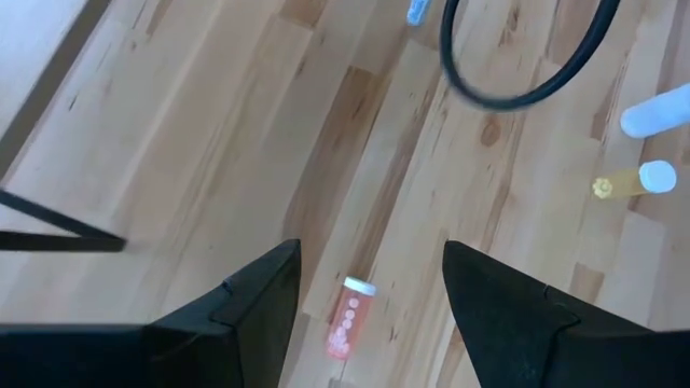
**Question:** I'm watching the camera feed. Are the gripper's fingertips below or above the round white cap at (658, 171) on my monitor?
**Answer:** below

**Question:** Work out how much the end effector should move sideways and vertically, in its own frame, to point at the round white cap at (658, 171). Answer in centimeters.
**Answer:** right: 24.6 centimetres, down: 2.2 centimetres

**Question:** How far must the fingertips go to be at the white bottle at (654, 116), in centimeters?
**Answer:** 36.8 centimetres

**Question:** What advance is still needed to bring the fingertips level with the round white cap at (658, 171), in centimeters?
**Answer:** 18.0 centimetres

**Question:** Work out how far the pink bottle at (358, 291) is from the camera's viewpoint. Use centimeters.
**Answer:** 30.1 centimetres

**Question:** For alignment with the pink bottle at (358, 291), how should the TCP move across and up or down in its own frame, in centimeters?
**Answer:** left: 0.1 centimetres, down: 12.4 centimetres

